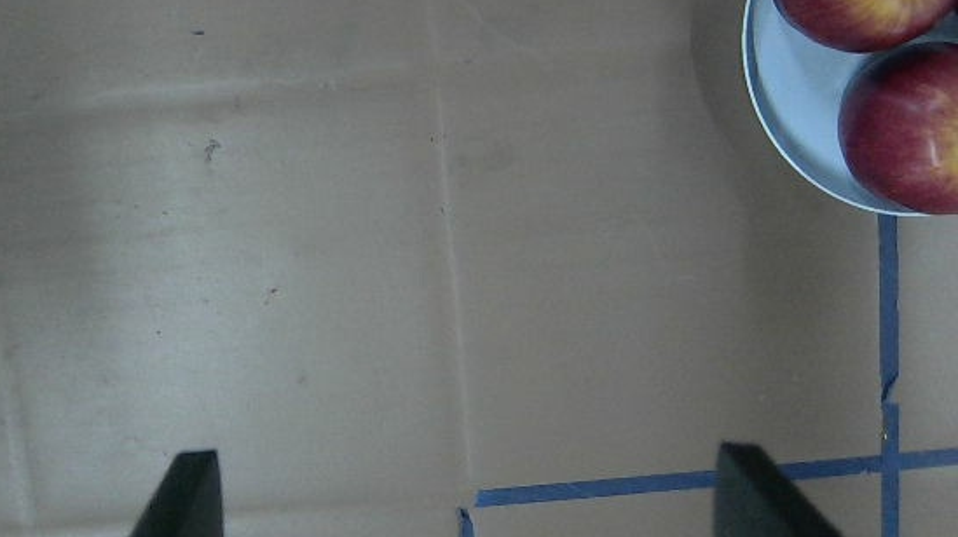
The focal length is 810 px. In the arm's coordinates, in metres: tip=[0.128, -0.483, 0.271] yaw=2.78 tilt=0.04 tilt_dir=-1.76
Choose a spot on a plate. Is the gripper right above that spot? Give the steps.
Plate: at (796, 77)
Where the gripper would land: (434, 253)
Offset right in the image ≈ 0.184 m
Offset up in the image ≈ 0.089 m
Image right, in the arm's axes = (cos(yaw), sin(yaw)) = (cos(2.78), sin(2.78)) = (-0.935, 0.354)
Image up, in the arm's axes = (-sin(yaw), cos(yaw)) = (-0.354, -0.935)
Move = offset right · image right + offset up · image up = 0.184 · (-0.935, 0.354) + 0.089 · (-0.354, -0.935) = (-0.204, -0.018) m
Goal = tip + move = (0.128, -0.483) + (-0.204, -0.018) = (-0.076, -0.501) m
Length of the move = √((-0.204)² + (-0.018)²) = 0.205 m
Lined up (within 0.02 m)? 0.205 ≥ 0.02, so no
